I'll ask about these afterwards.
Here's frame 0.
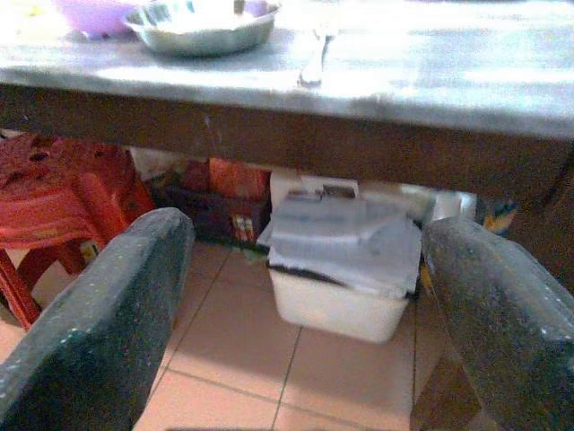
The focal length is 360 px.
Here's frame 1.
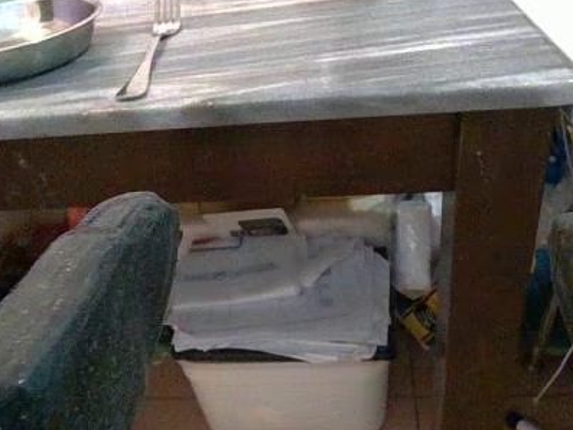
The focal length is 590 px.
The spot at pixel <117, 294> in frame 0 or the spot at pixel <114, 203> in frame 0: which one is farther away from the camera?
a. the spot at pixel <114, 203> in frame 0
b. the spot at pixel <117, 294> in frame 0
a
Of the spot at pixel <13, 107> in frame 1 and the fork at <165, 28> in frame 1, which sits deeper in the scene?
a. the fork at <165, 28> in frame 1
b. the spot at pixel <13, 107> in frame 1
a
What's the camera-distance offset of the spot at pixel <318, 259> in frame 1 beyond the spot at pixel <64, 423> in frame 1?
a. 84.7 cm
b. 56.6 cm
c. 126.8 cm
a
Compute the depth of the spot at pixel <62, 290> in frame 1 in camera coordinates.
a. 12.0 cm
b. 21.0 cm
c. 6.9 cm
c
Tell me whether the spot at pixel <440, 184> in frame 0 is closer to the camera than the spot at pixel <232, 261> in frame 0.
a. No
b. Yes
b
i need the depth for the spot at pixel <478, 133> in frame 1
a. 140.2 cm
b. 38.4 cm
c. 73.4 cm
b
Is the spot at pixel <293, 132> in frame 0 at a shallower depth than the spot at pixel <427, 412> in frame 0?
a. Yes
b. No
a
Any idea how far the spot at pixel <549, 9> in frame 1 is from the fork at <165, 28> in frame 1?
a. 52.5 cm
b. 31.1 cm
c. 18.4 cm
b
